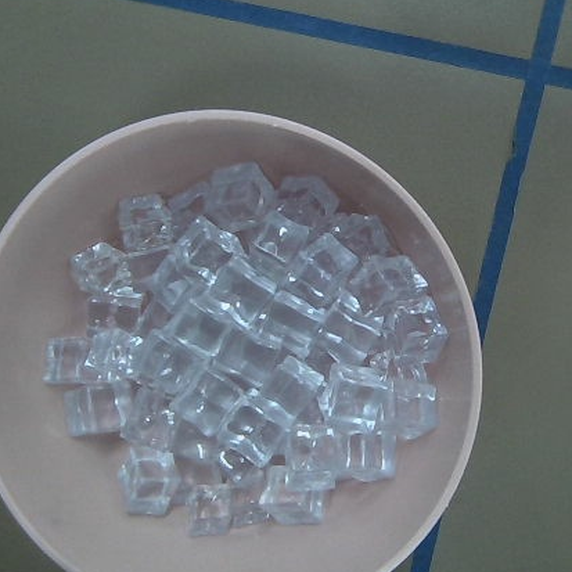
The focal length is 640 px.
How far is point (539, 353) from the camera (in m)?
0.33
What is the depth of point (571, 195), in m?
0.33
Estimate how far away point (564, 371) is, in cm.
33.4
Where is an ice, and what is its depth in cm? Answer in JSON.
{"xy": [150, 478], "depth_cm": 29.8}
